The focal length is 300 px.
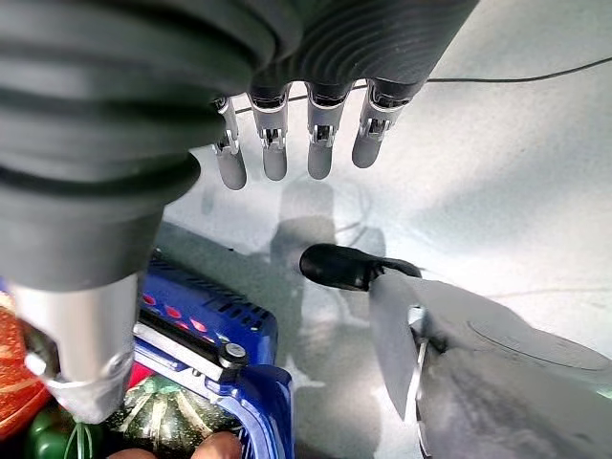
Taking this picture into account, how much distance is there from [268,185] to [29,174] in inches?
19.83

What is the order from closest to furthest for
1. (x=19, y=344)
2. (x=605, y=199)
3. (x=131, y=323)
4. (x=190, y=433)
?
(x=131, y=323), (x=19, y=344), (x=190, y=433), (x=605, y=199)

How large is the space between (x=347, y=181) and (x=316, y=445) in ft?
1.52

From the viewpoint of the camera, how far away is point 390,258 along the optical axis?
507mm

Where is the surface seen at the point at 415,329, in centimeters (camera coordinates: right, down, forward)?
(7.1, 4.9, 17.3)

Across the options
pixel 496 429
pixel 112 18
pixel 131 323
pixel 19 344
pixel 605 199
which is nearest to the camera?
pixel 112 18

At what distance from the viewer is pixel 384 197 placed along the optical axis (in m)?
0.52

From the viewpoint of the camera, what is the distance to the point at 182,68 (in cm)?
4.3

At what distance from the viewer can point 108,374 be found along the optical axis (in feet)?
0.22

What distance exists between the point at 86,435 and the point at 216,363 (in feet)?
0.85

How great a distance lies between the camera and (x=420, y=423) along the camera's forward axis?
153 millimetres

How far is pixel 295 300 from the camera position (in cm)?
52.6

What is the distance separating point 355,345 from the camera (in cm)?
52.0

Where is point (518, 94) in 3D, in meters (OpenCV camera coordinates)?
(0.364, -0.239, 0.480)

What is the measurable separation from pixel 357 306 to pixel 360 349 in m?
0.07

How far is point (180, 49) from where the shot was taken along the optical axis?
4.1 centimetres

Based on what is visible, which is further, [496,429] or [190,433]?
[190,433]

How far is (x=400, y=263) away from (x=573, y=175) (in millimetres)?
303

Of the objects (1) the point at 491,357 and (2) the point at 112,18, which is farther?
(1) the point at 491,357

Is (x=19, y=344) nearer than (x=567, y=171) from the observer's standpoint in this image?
Yes

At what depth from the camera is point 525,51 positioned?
47.5cm

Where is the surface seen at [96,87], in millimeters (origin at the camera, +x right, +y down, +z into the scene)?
(-24, -19, 37)

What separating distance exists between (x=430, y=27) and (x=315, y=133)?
8.7 cm
